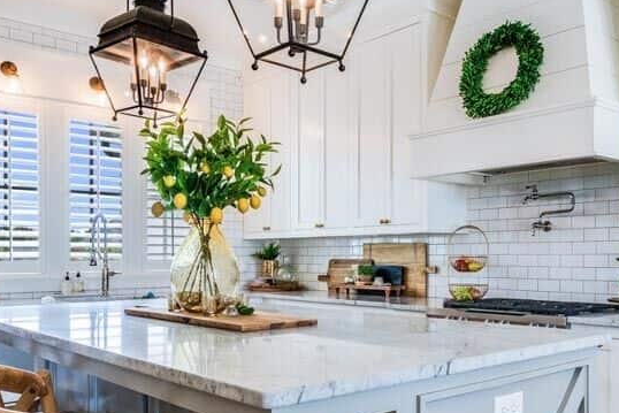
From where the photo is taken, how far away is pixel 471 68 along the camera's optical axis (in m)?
3.89

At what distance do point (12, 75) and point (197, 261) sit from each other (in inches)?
128

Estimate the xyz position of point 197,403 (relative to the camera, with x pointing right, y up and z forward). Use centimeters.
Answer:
(-22, -40, 132)

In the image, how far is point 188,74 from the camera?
596 centimetres

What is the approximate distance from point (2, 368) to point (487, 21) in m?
3.35

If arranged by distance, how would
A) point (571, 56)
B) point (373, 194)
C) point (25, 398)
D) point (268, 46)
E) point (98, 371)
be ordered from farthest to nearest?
point (268, 46)
point (373, 194)
point (571, 56)
point (98, 371)
point (25, 398)

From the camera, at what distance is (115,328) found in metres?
2.18

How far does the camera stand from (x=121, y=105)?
5495mm

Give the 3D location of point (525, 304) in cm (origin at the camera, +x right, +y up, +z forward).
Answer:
(121, -55, 356)

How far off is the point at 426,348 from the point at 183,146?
1.21m

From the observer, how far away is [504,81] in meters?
3.78

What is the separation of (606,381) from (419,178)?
72.4 inches

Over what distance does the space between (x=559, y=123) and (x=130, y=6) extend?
3.31 m

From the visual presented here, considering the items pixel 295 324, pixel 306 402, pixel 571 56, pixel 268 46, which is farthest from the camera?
pixel 268 46

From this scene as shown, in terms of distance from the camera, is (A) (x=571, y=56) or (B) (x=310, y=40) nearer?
(B) (x=310, y=40)

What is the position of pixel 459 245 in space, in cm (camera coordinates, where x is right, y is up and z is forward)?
(107, -29, 461)

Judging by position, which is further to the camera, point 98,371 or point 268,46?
point 268,46

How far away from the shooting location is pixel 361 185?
4936 millimetres

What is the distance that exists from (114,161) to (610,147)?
3741mm

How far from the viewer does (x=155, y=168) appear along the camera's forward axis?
2.29m

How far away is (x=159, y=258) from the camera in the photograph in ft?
18.5

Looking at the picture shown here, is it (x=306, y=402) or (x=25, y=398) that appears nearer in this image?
(x=306, y=402)

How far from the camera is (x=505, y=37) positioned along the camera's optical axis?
3.76m
